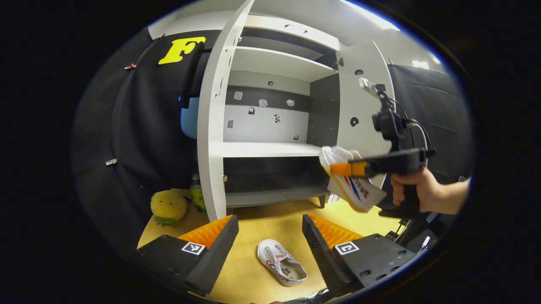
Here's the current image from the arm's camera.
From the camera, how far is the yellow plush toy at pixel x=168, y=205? 0.387 m
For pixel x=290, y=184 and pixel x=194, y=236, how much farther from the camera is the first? 0.510 m
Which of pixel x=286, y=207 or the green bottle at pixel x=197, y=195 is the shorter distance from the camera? The green bottle at pixel x=197, y=195
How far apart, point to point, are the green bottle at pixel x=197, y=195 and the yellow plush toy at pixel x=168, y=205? 0.145 m
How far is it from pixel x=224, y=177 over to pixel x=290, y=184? 0.319 m
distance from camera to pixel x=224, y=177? 0.390 m
